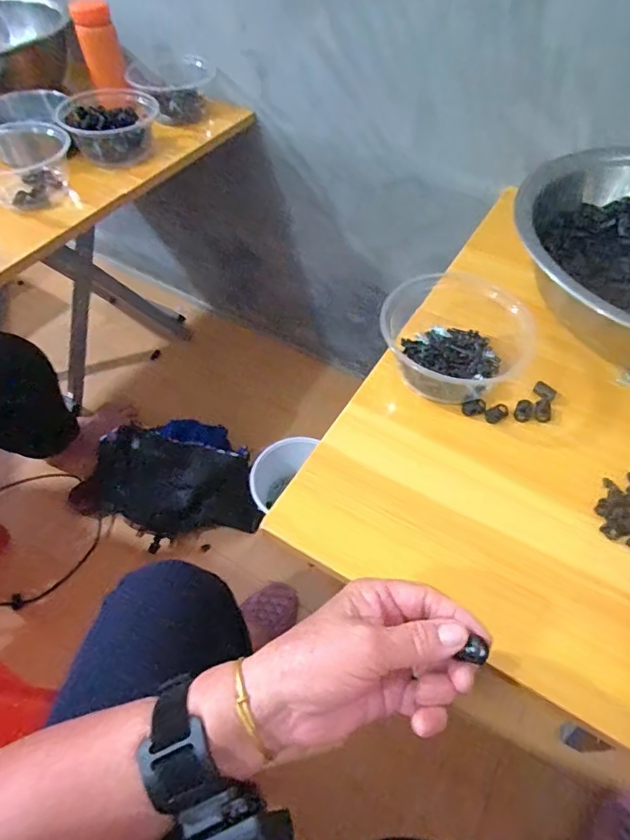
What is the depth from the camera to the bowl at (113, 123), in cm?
71.7
